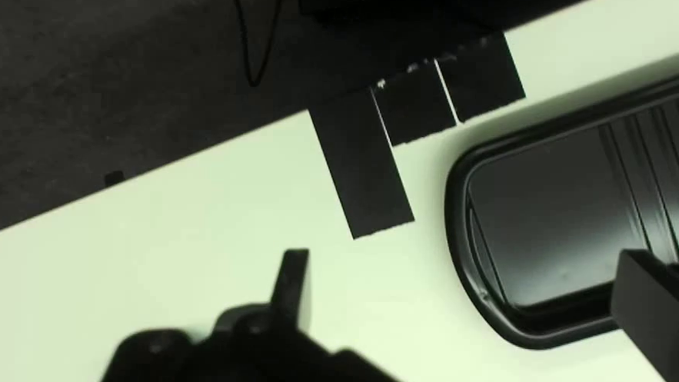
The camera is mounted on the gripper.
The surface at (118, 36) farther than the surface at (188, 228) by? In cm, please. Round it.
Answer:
88 centimeters.
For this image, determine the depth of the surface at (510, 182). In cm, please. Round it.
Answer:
40 centimeters.
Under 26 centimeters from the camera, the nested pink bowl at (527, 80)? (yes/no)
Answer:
Not in view.
